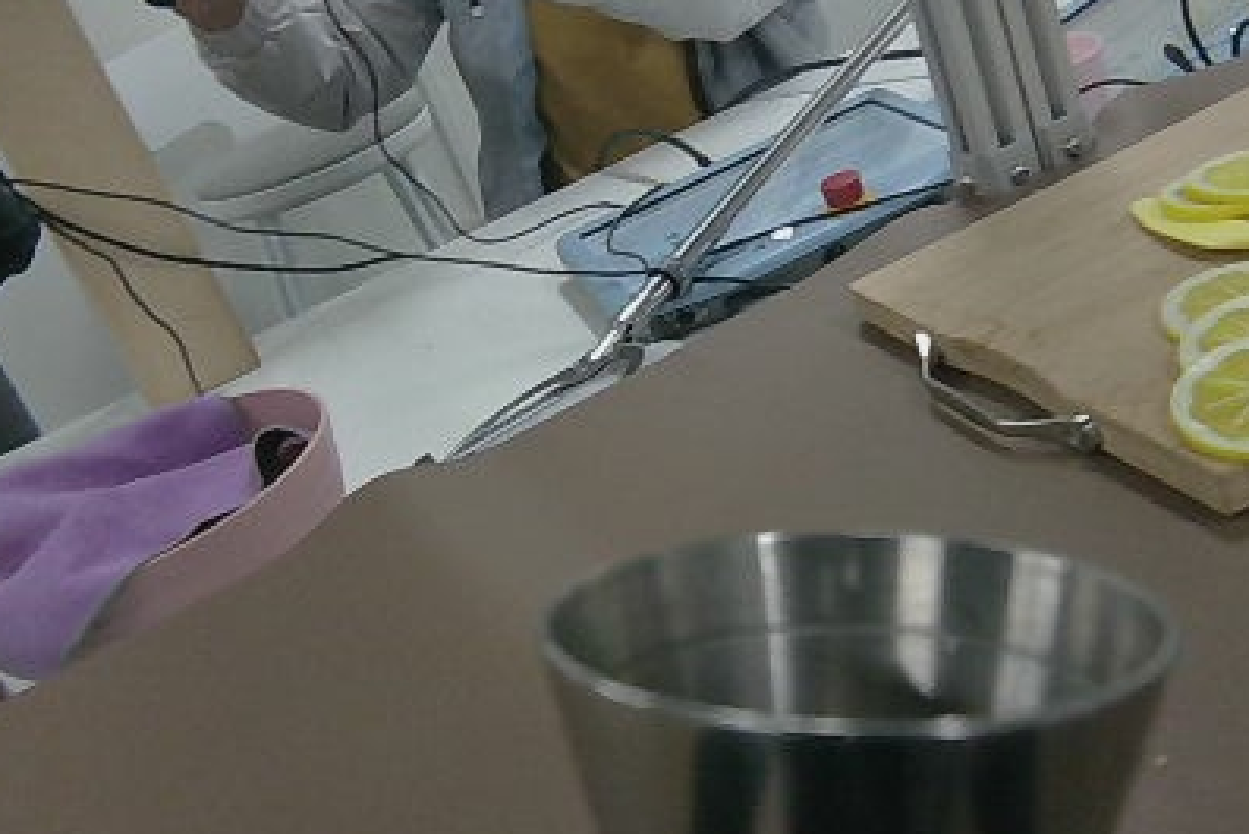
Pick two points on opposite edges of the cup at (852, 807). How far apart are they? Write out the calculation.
Physical size: about 4.7 cm
Opposite edges: (589, 807), (1124, 807)
Size in the image = 1124 - 589 = 535 px
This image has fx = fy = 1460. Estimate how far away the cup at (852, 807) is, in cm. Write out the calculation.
Depth = focal length * physical size / size in the image = 1460 * 4.7 / 535 = 12.8 cm
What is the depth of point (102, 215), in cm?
110.9
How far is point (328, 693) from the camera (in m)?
0.513
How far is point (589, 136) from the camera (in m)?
1.491
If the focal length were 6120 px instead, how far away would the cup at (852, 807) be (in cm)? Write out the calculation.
Depth = focal length * physical size / size in the image = 6120 * 4.7 / 535 = 53.8 cm
